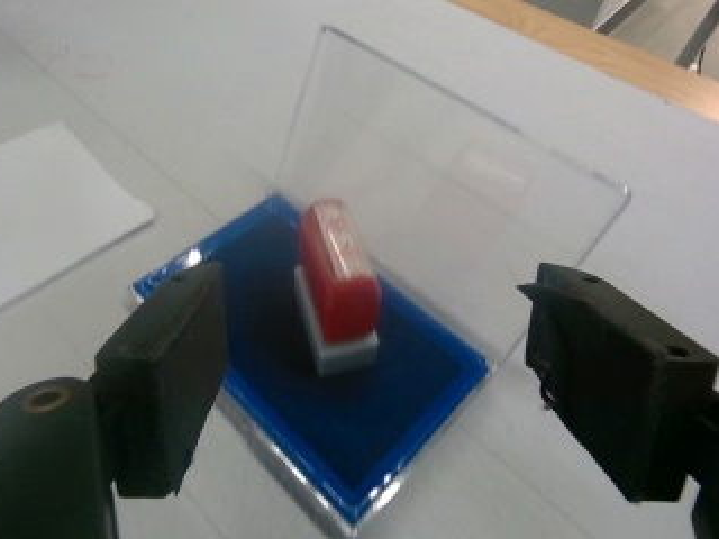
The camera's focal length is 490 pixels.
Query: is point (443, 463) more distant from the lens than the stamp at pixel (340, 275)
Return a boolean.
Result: True
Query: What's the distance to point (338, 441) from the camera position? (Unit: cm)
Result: 17.7
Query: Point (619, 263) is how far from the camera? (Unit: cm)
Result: 26.0
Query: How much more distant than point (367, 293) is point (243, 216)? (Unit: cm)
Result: 7.0
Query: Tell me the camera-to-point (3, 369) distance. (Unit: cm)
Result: 19.4
